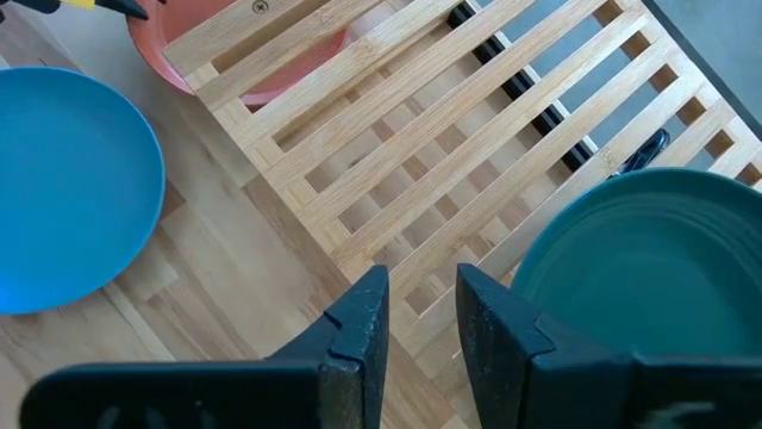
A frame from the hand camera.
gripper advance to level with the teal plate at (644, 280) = 8 cm
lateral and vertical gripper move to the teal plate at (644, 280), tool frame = 12 cm right; 4 cm down
